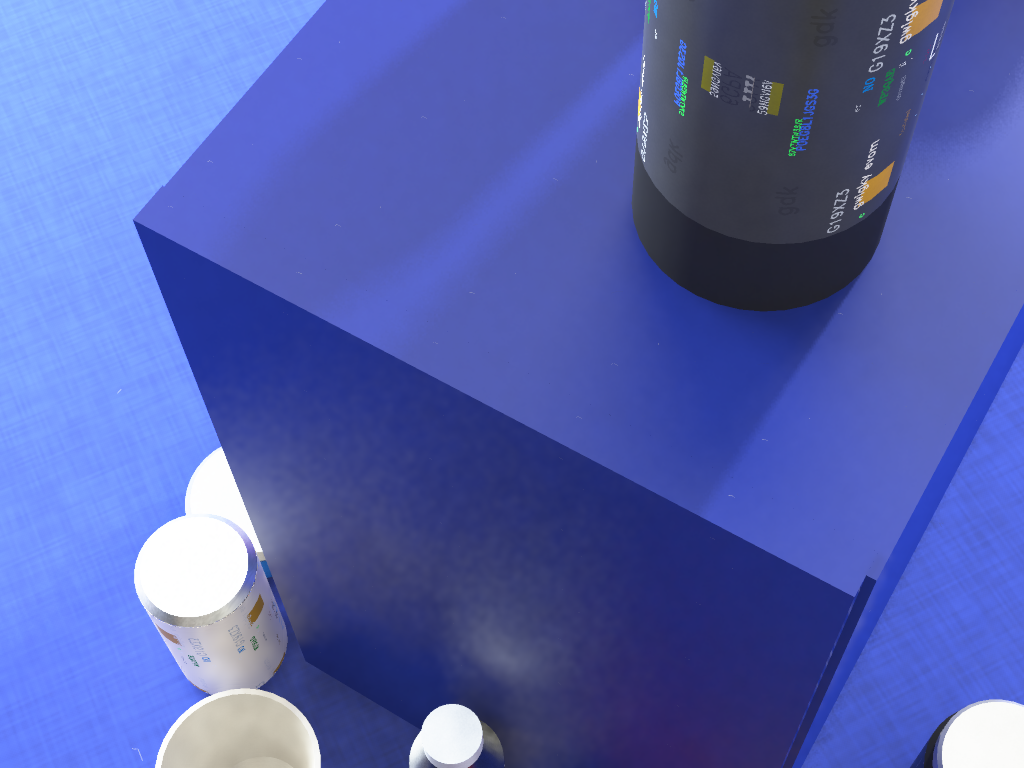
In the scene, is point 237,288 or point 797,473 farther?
point 237,288

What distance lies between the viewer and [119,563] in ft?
3.256

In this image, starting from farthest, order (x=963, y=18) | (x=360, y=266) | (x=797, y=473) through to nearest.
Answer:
(x=963, y=18) > (x=360, y=266) > (x=797, y=473)

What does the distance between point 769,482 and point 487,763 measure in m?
0.348

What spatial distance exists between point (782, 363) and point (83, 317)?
670mm

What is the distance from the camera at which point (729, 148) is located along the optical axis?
1.548 feet

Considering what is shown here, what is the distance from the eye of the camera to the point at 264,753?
92.3 cm

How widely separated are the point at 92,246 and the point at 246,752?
38.7 centimetres

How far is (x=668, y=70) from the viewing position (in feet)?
1.534

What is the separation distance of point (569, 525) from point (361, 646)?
0.322m

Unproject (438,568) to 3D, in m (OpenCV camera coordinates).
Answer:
(-0.031, 0.079, 0.685)

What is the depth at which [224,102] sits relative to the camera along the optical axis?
117.2 centimetres

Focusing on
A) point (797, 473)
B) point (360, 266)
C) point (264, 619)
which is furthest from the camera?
point (264, 619)

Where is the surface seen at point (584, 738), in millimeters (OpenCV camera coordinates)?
(35, 169, 767)

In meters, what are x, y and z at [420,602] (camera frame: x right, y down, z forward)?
(-0.042, 0.101, 0.738)

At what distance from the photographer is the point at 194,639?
86.1 cm

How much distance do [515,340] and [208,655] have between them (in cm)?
41.8

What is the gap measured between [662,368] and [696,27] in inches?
5.09

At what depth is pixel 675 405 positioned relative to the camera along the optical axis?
1.718ft

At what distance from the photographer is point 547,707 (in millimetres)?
760

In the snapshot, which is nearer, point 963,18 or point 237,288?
point 237,288

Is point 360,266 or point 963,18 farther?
point 963,18

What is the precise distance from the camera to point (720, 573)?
52.9 cm
